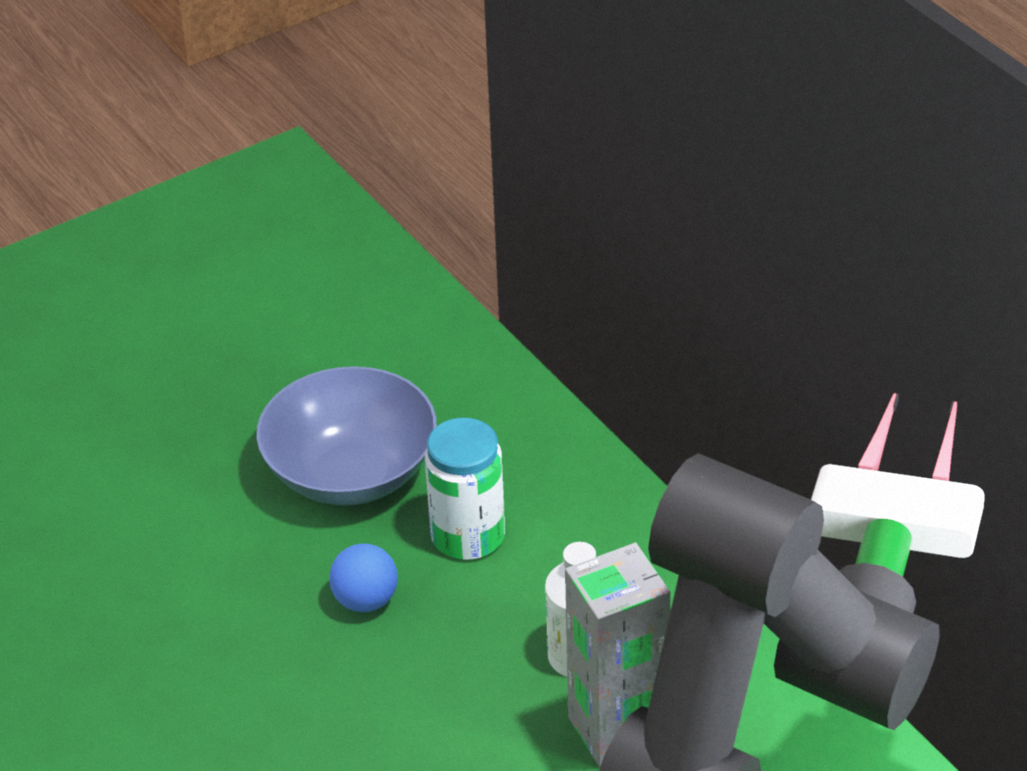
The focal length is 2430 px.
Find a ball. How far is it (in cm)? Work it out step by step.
Location: (363, 577)
Edge pixels: (339, 554), (387, 602)
Apparent span = √((387 - 339)² + (602 - 554)²) = 68 px
Physical span ≈ 6.6 cm
Distance = focal length × physical span / apparent span = 2430 × 6.6 / 68 = 235.9 cm
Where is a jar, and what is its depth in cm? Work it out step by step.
Location: (465, 488)
Edge pixels: (460, 418), (468, 558)
Apparent span = √((468 - 460)² + (558 - 418)²) = 140 px
Physical span ≈ 14.5 cm
Distance = focal length × physical span / apparent span = 2430 × 14.5 / 140 = 251.7 cm
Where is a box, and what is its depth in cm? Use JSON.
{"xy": [612, 641], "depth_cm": 213.9}
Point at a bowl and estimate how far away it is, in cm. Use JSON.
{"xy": [346, 434], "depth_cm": 257.7}
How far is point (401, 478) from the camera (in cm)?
245.6
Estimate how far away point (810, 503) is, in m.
1.96
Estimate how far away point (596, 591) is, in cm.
213.3
